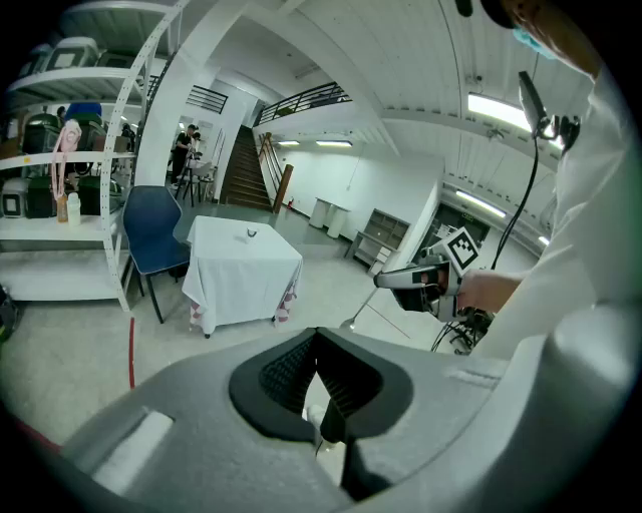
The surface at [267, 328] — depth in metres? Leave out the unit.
1.16
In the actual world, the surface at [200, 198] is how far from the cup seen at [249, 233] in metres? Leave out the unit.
2.59
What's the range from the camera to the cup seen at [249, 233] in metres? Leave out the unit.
0.85
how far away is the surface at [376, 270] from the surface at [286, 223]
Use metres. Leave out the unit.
2.18
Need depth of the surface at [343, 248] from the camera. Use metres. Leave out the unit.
3.43
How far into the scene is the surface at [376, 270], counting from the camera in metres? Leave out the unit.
3.02
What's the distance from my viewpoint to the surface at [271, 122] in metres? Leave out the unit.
4.02
